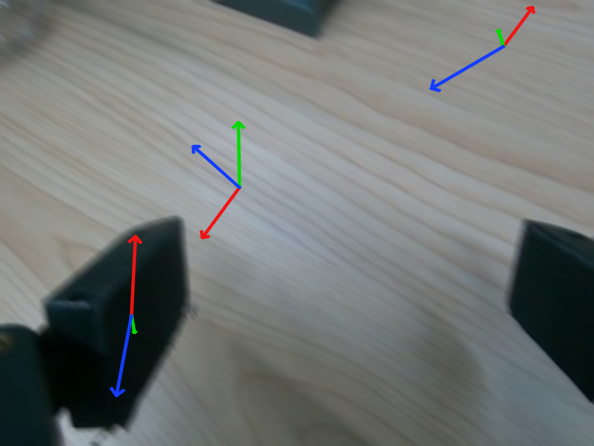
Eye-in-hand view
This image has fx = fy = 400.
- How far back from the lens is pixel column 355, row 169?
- Around 15 cm
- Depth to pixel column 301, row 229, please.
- Around 14 cm
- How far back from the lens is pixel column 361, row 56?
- Around 18 cm
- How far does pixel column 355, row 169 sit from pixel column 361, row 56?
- Around 6 cm
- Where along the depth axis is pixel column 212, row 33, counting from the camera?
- Around 19 cm
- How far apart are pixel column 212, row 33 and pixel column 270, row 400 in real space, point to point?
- Around 17 cm
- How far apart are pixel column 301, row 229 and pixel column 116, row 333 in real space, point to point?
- Around 8 cm
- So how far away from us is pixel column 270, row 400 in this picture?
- Around 11 cm
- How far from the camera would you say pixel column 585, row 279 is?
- Around 7 cm
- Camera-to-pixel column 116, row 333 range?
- Around 7 cm
